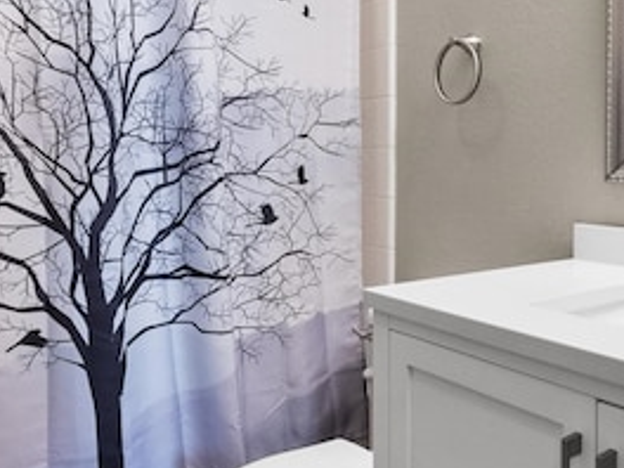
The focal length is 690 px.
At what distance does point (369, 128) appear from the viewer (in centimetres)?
203

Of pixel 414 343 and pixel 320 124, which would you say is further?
pixel 320 124

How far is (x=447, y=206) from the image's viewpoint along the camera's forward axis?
177 centimetres

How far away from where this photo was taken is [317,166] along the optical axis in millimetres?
1934

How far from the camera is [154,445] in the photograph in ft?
6.01

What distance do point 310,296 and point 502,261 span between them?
579 mm

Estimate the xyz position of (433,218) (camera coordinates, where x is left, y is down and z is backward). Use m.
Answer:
(-0.34, -0.04, -1.83)

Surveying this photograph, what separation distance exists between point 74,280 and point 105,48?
1.76 feet

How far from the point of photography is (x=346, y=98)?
1.95 m

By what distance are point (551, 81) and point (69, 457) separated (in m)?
1.40

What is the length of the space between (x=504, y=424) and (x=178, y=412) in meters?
1.13

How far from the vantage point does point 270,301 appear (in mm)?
1902

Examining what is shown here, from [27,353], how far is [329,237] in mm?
775

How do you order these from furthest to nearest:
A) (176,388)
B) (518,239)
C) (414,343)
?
1. (176,388)
2. (518,239)
3. (414,343)

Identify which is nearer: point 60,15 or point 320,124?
point 60,15

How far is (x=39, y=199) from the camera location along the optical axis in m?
1.65

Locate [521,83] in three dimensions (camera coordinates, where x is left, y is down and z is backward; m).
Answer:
(-0.49, -0.35, -1.51)

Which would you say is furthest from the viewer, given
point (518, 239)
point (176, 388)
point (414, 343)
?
point (176, 388)

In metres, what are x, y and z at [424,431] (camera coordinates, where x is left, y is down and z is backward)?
(-0.17, 0.30, -1.04)

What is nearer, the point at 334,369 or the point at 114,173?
the point at 114,173

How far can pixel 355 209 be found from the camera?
79.0 inches

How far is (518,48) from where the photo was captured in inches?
59.5

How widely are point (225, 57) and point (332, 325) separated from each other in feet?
2.59
